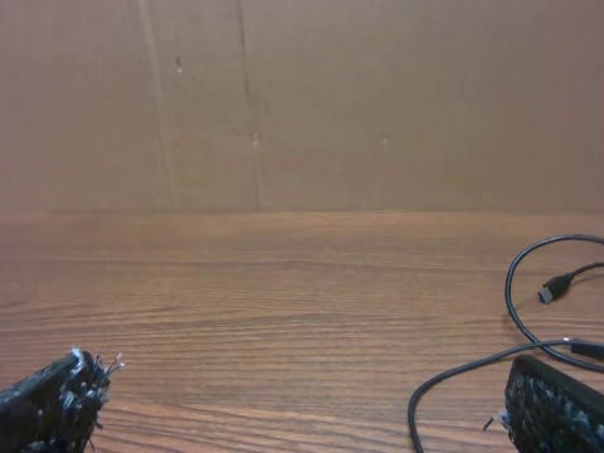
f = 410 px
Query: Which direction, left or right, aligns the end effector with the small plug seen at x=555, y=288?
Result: right
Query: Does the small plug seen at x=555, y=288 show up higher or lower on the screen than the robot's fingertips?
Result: higher
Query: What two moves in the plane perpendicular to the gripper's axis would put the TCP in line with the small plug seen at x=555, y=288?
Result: right by 247mm, down by 158mm
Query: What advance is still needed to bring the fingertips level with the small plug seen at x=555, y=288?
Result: 276mm
